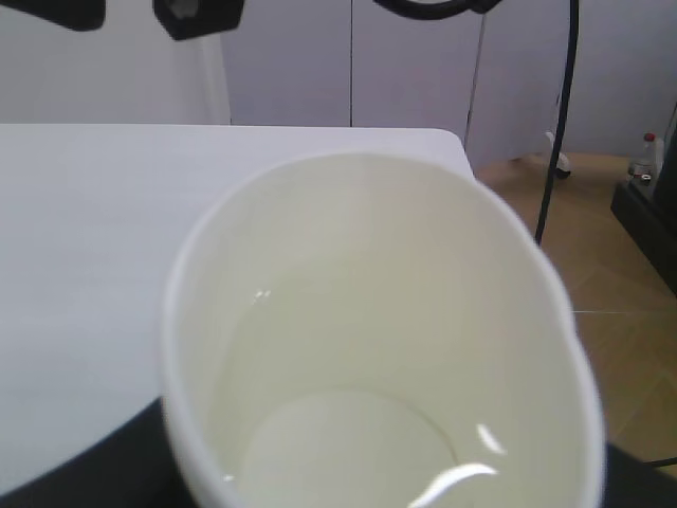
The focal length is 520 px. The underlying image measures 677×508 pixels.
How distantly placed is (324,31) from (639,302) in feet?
4.653

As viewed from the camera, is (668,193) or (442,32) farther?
(442,32)

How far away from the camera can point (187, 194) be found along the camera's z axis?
1.410ft

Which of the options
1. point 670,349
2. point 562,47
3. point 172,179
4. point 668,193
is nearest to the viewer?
point 668,193

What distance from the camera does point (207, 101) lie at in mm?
1676

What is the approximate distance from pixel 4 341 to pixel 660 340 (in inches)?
70.77

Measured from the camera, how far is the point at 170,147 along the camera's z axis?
1.677 feet

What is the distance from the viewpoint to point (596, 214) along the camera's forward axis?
7.333 ft

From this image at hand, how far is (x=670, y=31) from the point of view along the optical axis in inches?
86.00

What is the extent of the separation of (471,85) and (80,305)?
2.029m

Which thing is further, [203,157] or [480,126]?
[480,126]

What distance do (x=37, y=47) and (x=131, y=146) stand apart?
444 millimetres

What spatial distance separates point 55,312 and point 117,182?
169mm

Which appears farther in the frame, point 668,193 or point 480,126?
point 480,126

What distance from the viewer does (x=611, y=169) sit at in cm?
257.1

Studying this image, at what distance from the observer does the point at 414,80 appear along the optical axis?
205.6 cm

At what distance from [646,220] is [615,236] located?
1965 mm

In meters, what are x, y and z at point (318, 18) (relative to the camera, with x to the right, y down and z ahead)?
(-0.068, -0.750, 1.798)

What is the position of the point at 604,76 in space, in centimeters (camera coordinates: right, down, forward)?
(115.2, -69.3, 227.5)

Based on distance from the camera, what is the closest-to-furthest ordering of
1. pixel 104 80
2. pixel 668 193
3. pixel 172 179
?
1. pixel 668 193
2. pixel 172 179
3. pixel 104 80

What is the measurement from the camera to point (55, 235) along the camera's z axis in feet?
1.234

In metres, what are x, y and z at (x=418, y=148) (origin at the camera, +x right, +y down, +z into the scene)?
(0.079, -0.087, 0.512)

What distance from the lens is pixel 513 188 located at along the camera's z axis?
7.509 feet
